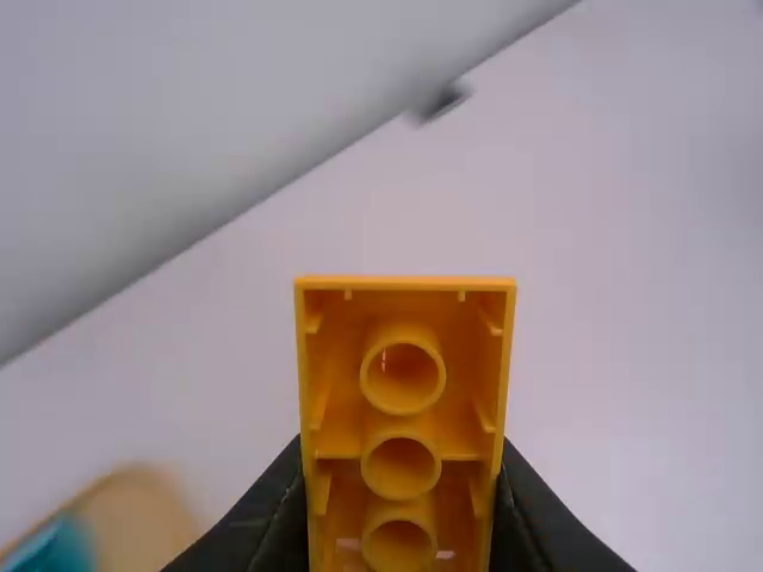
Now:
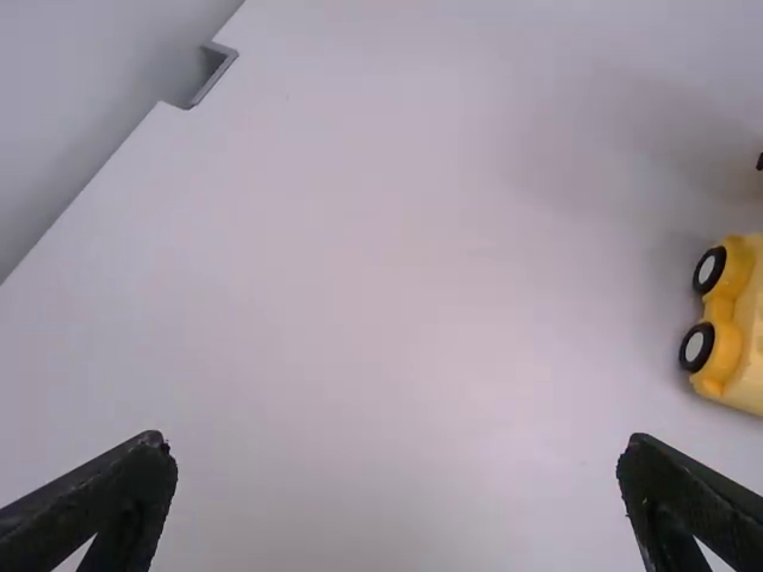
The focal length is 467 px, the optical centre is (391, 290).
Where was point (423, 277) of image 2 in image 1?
[602, 288]
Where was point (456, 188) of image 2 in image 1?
[648, 229]
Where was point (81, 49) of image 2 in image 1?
[384, 48]
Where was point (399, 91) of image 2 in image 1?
[616, 142]
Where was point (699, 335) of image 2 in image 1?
out of view
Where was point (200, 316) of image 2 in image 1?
[409, 259]
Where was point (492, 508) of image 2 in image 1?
[618, 489]
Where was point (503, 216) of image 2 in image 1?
[686, 262]
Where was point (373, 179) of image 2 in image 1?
[577, 202]
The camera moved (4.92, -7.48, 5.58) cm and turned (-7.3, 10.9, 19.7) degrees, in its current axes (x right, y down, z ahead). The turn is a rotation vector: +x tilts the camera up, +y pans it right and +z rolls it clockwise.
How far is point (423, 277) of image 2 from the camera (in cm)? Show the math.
Same point in image 1: (602, 288)
Lens distortion: small
With the camera's turn undone = (602, 288) rotated by (7.3, -10.9, -19.7) degrees = (484, 178)
Disparity in y = 178 - 277 = -99 px
Pixels from centre = 178 - 290 = -112 px
Depth = (focal length · move down - pixels from centre · move ahead) / disparity = (467 · (-7.48) - (-112) · 5.58) / (-99) = (-3493.16 - (-624.96)) / (-99) = -2868.2 / (-99) = 29.0 cm
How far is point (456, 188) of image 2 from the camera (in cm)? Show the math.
Same point in image 1: (648, 229)
Lens distortion: small
With the camera's turn undone = (648, 229) rotated by (7.3, -10.9, -19.7) degrees = (507, 109)
Disparity in y = 109 - 188 = -79 px
Pixels from centre = 109 - 290 = -181 px
Depth = (focal length · move down - pixels from centre · move ahead) / disparity = (467 · (-7.48) - (-181) · 5.58) / (-79) = (-3493.16 - (-1009.98)) / (-79) = -2483.18 / (-79) = 31.4 cm
